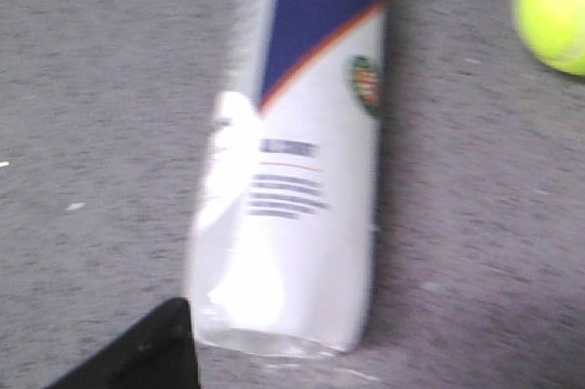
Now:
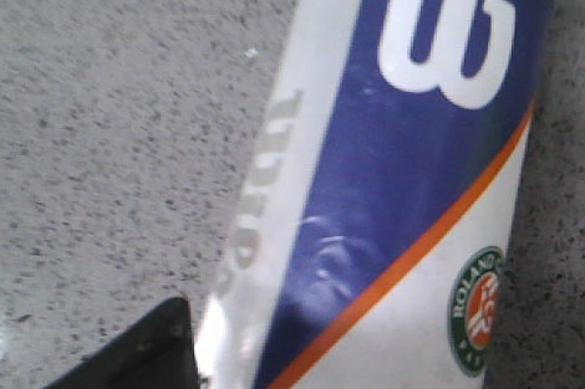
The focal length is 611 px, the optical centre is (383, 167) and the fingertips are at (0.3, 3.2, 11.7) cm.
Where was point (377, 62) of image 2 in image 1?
out of view
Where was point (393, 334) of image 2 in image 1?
[321, 77]
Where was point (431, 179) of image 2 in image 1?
[327, 12]
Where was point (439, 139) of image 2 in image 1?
out of view
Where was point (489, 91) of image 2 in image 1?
out of view
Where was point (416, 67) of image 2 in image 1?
out of view
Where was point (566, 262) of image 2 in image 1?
[420, 105]
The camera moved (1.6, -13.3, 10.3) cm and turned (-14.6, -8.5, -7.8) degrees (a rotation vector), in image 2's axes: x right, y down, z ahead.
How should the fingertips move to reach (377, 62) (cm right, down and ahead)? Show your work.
In image 1: out of view, so can't triangulate
Estimated depth ≈ 14.3 cm
Right of the camera = (x - centre x) × depth / focal length = (377 - 383) × 14.3 / 611 = -0.1 cm
Down from the camera = (y - centre y) × depth / focal length = (62 - 167) × 14.3 / 611 = -2.5 cm
From the fingertips = (right, down, depth) - fingertips = (-0.1, -2.5, 14.3) - (0.3, 3.2, 11.7) = (-0.4, -5.7, 2.6) cm
Would closing now pinch that exact spot? no
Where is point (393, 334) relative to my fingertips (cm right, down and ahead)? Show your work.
In image 1: (321, 77)
Lens distortion: small
With the camera's turn undone = (321, 77) rotated by (14.6, 8.5, 7.8) degrees = (436, -93)
Disparity in y = -93 - 334 = -427 px
Pixels from centre = -93 - 167 = -260 px
Depth = (focal length × move down - pixels from centre × move ahead) / disparity = (611 × (-13.3) - (-260) × 10.3) / (-427) = (-8126.3 - (-2678)) / (-427) = -5448.3 / (-427) = 12.8 cm
Right of the camera = (x - centre x) × depth / focal length = (393 - 383) × 12.8 / 611 = 0.2 cm
Down from the camera = (y - centre y) × depth / focal length = (334 - 167) × 12.8 / 611 = 3.5 cm
From the fingertips = (right, down, depth) - fingertips = (0.2, 3.5, 12.8) - (0.3, 3.2, 11.7) = (-0.1, 0.3, 1.1) cm
Would closing now pinch that exact spot? maybe
